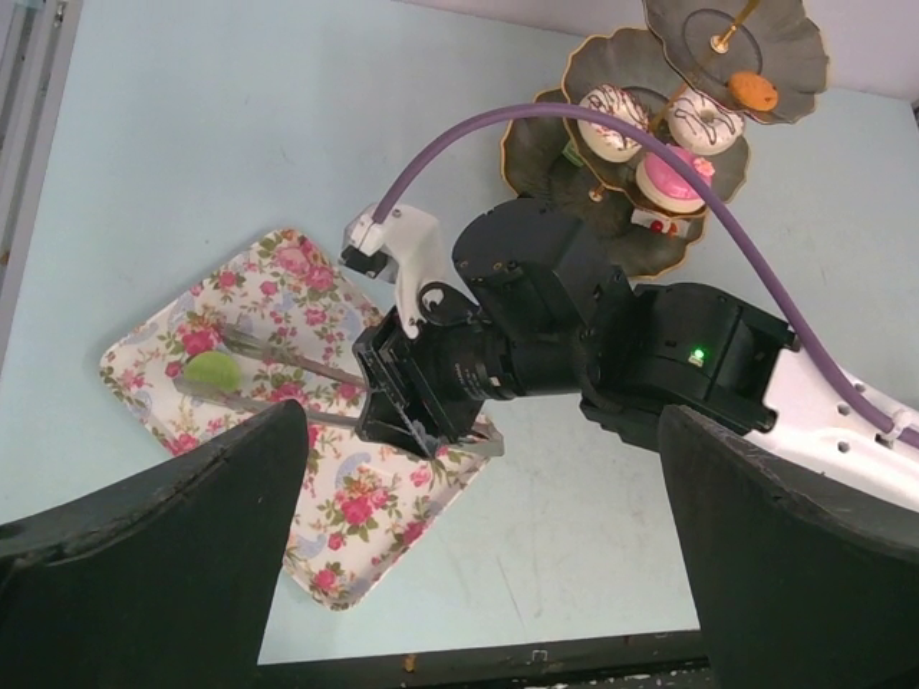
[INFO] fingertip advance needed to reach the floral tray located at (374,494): 0.16 m
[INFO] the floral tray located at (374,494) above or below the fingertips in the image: Below
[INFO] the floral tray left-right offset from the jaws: Left 0.10 m
